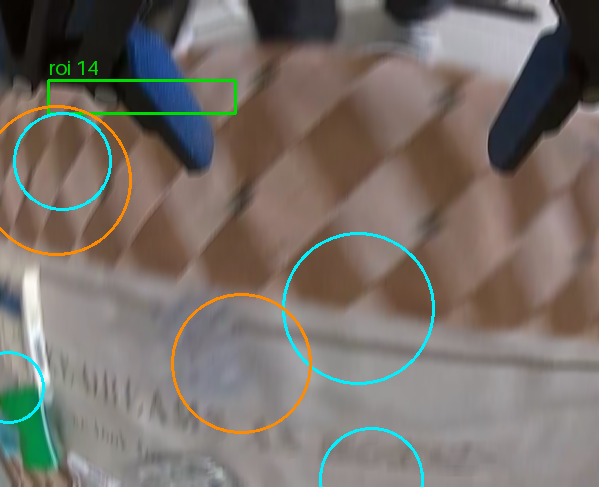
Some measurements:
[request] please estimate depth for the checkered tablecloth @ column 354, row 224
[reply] Roughly 19.9 centimetres from the viewpoint.
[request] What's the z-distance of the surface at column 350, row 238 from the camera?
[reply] Approximately 20.0 centimetres.
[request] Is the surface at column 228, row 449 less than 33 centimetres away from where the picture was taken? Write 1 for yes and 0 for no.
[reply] 1
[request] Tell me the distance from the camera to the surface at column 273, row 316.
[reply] About 21.3 centimetres.
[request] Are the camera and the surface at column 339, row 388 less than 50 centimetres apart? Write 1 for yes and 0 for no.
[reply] 1
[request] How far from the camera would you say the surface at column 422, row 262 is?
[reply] Around 19.4 centimetres.
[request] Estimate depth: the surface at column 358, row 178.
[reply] About 19.6 centimetres from the camera.
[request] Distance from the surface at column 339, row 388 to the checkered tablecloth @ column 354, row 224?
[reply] I'd say 10.7 centimetres.
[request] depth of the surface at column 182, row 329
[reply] I'd estimate 22.5 centimetres.
